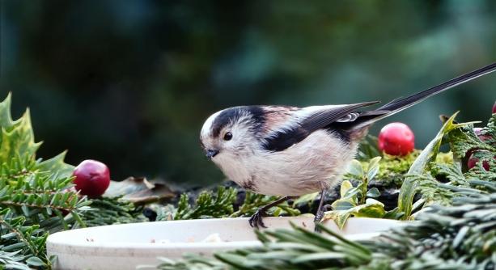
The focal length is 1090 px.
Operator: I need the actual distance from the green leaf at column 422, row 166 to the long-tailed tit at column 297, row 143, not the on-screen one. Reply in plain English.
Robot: Looks like 3.6 inches.
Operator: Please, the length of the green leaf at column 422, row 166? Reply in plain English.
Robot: It's 1.6 inches long.
